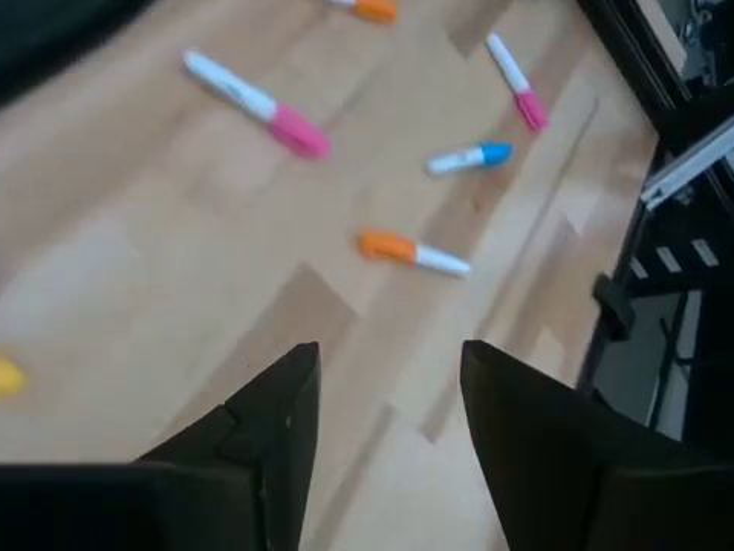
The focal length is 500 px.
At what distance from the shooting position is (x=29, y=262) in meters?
0.20

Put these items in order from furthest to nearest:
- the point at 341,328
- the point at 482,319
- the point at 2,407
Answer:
the point at 482,319, the point at 341,328, the point at 2,407

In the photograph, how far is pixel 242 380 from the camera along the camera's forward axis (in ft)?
0.78

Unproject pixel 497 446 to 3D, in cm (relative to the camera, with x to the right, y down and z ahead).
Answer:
(2.3, 3.0, 8.8)

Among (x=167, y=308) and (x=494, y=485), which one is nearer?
(x=494, y=485)

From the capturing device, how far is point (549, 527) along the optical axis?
72 mm

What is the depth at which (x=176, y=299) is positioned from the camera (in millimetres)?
227

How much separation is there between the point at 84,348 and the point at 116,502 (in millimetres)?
194

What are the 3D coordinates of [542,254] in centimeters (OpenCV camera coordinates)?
(13.8, -1.6, 39.8)

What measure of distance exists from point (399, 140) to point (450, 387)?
6.46 inches

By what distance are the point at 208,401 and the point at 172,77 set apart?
161 millimetres

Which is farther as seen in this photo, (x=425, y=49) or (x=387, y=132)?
(x=425, y=49)

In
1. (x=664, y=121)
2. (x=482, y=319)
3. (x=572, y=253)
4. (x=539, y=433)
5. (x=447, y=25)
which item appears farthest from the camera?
(x=664, y=121)

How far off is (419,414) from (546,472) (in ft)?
0.76

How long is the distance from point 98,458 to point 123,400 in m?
0.02

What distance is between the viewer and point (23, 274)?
0.633ft

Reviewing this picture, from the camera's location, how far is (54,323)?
0.644 ft

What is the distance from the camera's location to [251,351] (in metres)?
0.24

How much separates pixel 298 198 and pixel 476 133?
0.17m

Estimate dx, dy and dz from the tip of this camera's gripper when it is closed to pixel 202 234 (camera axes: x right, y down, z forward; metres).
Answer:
(-0.087, -0.040, 0.130)

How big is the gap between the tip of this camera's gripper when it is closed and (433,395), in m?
0.21

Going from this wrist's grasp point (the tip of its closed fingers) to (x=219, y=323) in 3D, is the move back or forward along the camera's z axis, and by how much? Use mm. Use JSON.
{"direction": "forward", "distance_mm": 127}

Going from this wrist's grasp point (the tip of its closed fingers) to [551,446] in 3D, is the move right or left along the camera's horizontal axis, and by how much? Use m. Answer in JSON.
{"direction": "right", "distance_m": 0.020}

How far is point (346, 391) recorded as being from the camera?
0.27 m

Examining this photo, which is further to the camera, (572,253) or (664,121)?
(664,121)

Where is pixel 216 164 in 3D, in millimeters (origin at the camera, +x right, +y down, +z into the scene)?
(-77, -56, 250)

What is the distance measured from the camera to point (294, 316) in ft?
0.85
